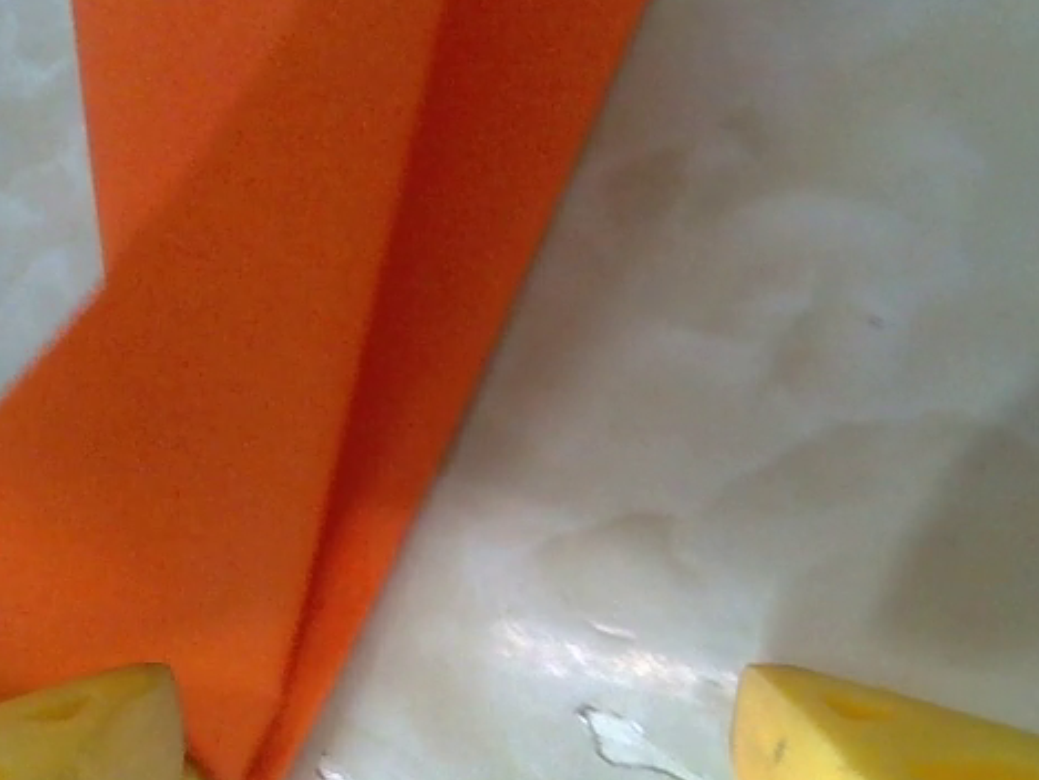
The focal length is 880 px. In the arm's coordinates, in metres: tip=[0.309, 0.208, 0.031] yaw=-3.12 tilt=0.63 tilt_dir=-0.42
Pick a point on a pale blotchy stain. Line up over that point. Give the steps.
Pale blotchy stain: pixel (619, 741)
Spot straight below the gripper: (550, 630)
Error right in the image ~ 0.010 m
Error up in the image ~ -0.012 m
Image right, in the arm's axes = (cos(yaw), sin(yaw)) = (cos(-3.12), sin(-3.12)) = (-1.000, -0.022)
Image up, in the arm's axes = (-sin(yaw), cos(yaw)) = (0.022, -1.000)
Move = error right * image right + error up * image up = 0.010 * (-1.000, -0.022) + (-0.012) * (0.022, -1.000) = (-0.010, 0.012) m
New position = tip + move = (0.309, 0.208) + (-0.010, 0.012) = (0.299, 0.220) m
Distance to move = sqrt((-0.010)**2 + 0.012**2) = 0.016 m
Lined up before the move (within 0.02 m)? 0.016 < 0.02, so yes
